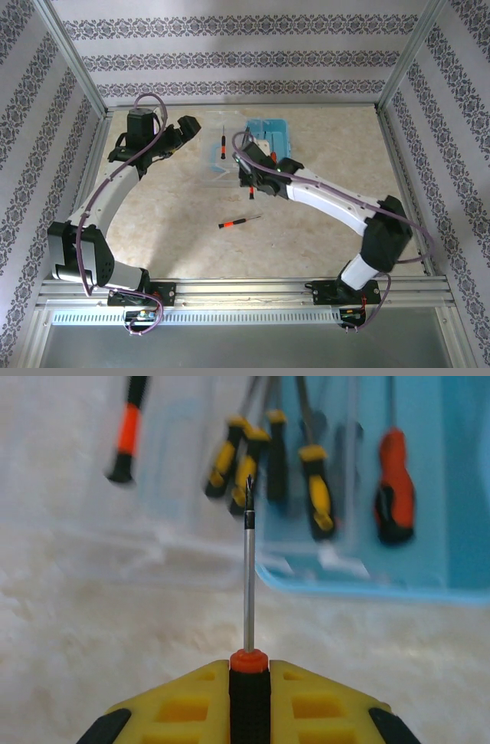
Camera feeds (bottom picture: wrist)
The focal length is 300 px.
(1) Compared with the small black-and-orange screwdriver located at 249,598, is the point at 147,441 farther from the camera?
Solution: yes
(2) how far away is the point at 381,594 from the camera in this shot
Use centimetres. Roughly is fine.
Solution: 18 centimetres
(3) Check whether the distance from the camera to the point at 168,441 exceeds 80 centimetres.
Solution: no
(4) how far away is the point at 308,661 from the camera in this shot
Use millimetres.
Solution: 245 millimetres
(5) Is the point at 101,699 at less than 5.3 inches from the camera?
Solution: no
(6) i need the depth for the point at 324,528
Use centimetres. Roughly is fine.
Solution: 18 centimetres
